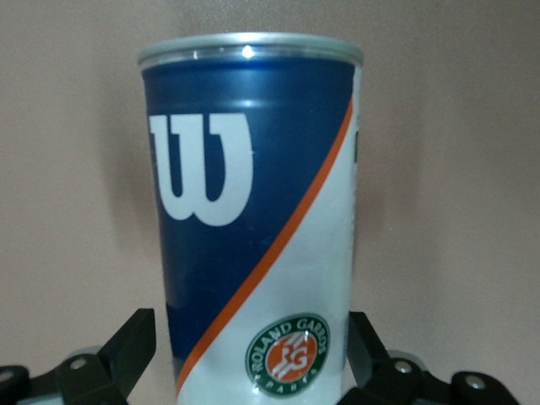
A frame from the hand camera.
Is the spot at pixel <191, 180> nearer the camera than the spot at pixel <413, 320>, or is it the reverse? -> the spot at pixel <191, 180>
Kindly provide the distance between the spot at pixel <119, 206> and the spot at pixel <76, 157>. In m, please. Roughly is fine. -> about 0.03 m
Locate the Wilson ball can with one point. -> <253, 210>
